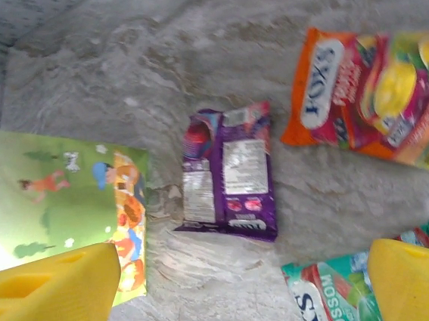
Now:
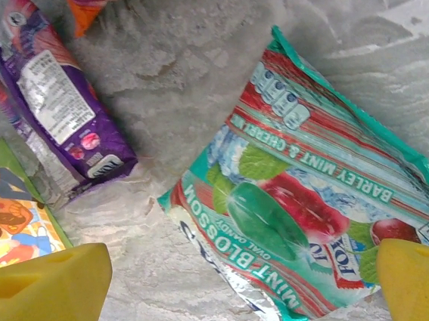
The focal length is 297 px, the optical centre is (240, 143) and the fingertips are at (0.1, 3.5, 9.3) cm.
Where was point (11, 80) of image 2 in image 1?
[220, 139]
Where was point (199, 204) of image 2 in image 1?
[333, 290]
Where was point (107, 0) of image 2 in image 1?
[326, 143]
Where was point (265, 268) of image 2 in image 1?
out of view
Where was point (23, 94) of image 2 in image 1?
[223, 151]
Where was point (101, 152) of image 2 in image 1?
[256, 216]
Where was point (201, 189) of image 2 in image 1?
[339, 282]
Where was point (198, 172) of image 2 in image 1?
[339, 270]
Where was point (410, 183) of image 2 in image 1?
out of view
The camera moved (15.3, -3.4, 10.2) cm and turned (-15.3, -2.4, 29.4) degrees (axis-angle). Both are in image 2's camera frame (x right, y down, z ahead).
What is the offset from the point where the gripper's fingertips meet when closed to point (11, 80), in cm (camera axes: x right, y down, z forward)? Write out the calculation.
Match in image 1: (220, 139)
Lens distortion: small
Without the rotation = (220, 139) rotated by (15.3, 2.4, -29.4) degrees = (212, 69)
Shift in x = 212 − 11 = 201 px
Pixels from centre = 212 − 240 = -28 px
Depth = (focal length × move right − pixels from centre × move ahead) ÷ shift = (297 × 15.3 − (-28) × 10.2) ÷ 201 = (4544.1 − (-285.6)) ÷ 201 = 4829.7 ÷ 201 = 24.0 cm
Right of the camera ≈ -18.8 cm
Down from the camera ≈ -5.2 cm
Offset = (right, down, depth) − fingertips = (-18.8, -5.2, 24.0) − (0.1, 3.5, 9.3) = (-18.9, -8.7, 14.7) cm
Between the fingers? no
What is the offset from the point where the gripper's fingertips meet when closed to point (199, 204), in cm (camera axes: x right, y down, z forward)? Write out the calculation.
Match in image 1: (333, 290)
Lens distortion: small
Without the rotation = (333, 290) rotated by (15.3, 2.4, -29.4) degrees = (378, 143)
Shift in x = 378 − 199 = 179 px
Pixels from centre = 378 − 240 = 138 px
Depth = (focal length × move right − pixels from centre × move ahead) ÷ shift = (297 × 15.3 − 138 × 10.2) ÷ 179 = (4544.1 − 1407.6) ÷ 179 = 3136.5 ÷ 179 = 17.5 cm
Right of the camera = (x − centre x) × depth ÷ focal length = (199 − 240) × 17.5 ÷ 297 = -2.4 cm
Down from the camera = (y − centre y) × depth ÷ focal length = (204 − 143) × 17.5 ÷ 297 = 3.6 cm
Offset = (right, down, depth) − fingertips = (-2.4, 3.6, 17.5) − (0.1, 3.5, 9.3) = (-2.5, 0.1, 8.2) cm
Between the fingers? no
